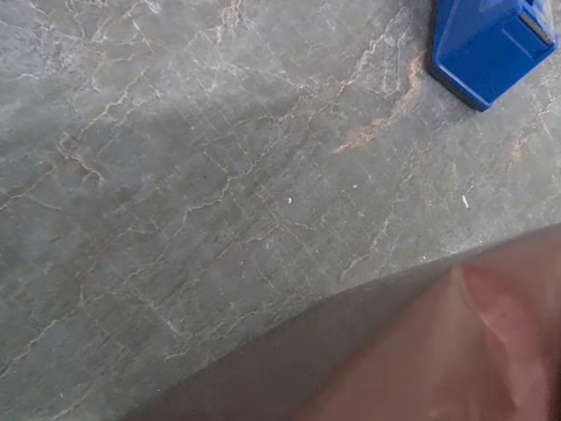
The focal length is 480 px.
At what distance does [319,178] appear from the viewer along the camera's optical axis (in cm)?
26.3

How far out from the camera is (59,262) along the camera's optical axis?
18.6 centimetres

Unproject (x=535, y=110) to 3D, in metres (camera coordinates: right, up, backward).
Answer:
(0.221, 0.079, -0.407)

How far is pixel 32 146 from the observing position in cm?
19.4

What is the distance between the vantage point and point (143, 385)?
0.186 metres

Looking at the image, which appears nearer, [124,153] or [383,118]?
[124,153]

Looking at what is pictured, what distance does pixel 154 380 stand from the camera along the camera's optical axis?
0.188m

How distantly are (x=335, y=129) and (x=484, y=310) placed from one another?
0.186m

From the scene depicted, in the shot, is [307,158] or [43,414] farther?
[307,158]

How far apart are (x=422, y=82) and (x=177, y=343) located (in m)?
0.240

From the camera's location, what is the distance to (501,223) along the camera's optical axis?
1.115 ft

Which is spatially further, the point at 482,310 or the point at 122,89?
the point at 122,89

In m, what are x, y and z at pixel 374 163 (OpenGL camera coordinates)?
(0.058, 0.026, -0.289)

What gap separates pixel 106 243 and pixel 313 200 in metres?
0.108

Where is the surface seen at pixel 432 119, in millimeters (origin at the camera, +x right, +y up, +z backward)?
(106, 57, -329)

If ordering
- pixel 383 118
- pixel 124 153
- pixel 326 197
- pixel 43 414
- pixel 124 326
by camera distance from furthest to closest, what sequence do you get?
pixel 383 118, pixel 326 197, pixel 124 153, pixel 124 326, pixel 43 414

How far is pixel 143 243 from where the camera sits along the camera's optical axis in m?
0.203

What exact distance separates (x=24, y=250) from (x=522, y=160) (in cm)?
35.3

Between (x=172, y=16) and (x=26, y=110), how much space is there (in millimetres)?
84

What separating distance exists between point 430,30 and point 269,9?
0.140 metres

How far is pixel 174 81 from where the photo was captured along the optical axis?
0.235 meters

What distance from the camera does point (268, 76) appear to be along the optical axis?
0.869 ft

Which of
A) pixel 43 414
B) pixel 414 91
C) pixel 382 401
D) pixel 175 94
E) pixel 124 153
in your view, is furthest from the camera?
pixel 414 91
